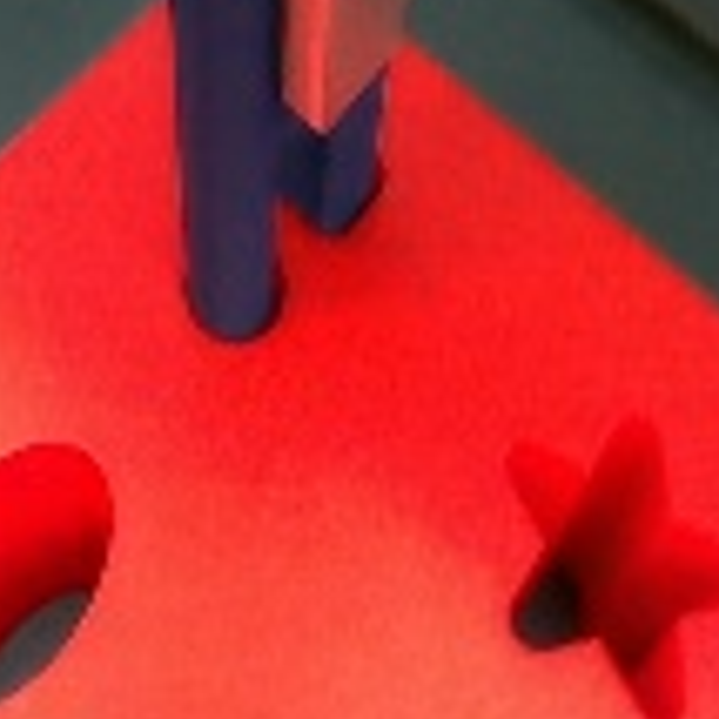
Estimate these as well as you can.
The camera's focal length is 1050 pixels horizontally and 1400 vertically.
Input: What's the depth to the point at [453, 305]? A rough figure will do.
Output: About 19 cm
Input: Give me the depth of the point at [352, 648]. A rough figure will do.
Output: About 16 cm
Input: depth from camera for the point at [319, 621]
A rough figure will do.
Output: About 16 cm
